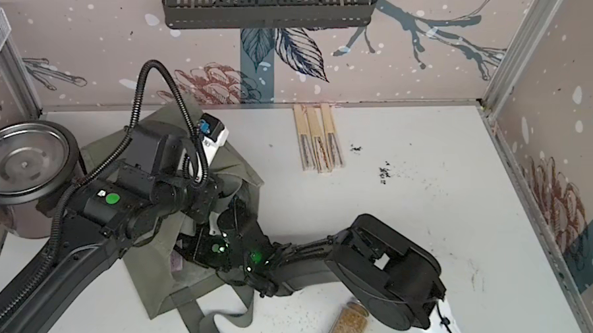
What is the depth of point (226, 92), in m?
1.251
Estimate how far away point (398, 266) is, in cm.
61.2
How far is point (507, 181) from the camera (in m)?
1.082
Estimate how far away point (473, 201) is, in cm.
105.2
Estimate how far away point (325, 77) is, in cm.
122.4
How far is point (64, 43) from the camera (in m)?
1.121
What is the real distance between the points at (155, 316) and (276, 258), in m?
0.258
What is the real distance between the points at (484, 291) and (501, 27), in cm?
59.6
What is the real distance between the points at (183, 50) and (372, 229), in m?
0.694
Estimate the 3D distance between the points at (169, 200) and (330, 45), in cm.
68.6
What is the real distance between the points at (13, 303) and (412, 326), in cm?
44.6
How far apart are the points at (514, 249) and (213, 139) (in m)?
0.700
